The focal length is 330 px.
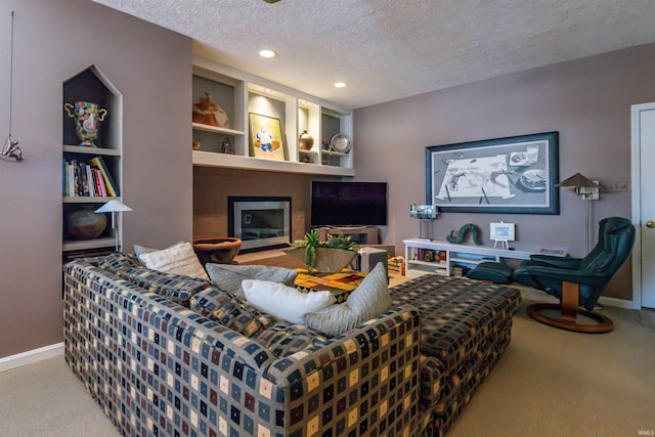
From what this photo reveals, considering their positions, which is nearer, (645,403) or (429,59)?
(645,403)

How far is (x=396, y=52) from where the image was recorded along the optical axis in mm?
3439

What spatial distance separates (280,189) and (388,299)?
383 centimetres

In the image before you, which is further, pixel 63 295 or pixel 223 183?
pixel 223 183

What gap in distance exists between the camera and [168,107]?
9.92 feet

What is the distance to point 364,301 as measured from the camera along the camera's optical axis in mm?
1302

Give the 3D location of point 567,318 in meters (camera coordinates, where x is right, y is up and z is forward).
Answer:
(2.12, -0.89, 2.95)

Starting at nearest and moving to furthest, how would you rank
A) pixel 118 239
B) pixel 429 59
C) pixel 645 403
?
pixel 645 403, pixel 118 239, pixel 429 59

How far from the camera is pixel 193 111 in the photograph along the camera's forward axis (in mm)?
3664

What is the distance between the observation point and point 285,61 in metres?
3.69

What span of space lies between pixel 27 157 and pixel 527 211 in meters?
4.82

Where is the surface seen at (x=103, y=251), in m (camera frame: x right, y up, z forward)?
(-1.83, -0.27, 2.73)

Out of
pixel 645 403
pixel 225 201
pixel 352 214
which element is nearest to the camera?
pixel 645 403

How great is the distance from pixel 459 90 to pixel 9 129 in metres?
4.67

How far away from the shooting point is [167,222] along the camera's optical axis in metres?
3.02

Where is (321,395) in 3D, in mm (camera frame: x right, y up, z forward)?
(-15, -484, 911)

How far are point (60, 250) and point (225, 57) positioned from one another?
2405 mm

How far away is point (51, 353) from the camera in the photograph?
2.45m

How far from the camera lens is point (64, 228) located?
2.61 metres

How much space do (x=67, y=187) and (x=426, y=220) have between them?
418 cm

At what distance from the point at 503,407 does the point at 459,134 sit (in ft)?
11.8

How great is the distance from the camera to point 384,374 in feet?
3.77
